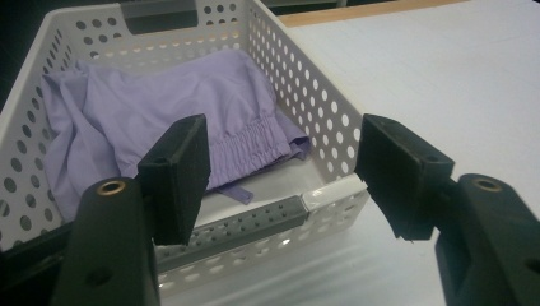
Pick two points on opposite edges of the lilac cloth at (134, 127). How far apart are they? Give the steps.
Actual span ~ 17.1 cm
Opposite edges: (50, 146), (274, 97)
Span in pixels = sqrt((274 - 50)**2 + (146 - 97)**2) = 229 px
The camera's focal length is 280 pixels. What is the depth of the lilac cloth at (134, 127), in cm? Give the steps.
Distance from the camera = focal length * actual span / span in pixels = 280 * 17.1 / 229 = 20.9 cm
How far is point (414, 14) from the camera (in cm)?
50.3
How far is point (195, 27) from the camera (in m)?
0.327
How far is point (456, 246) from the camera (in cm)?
6.8
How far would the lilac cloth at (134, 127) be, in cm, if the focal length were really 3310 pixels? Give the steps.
Distance from the camera = focal length * actual span / span in pixels = 3310 * 17.1 / 229 = 247.2 cm
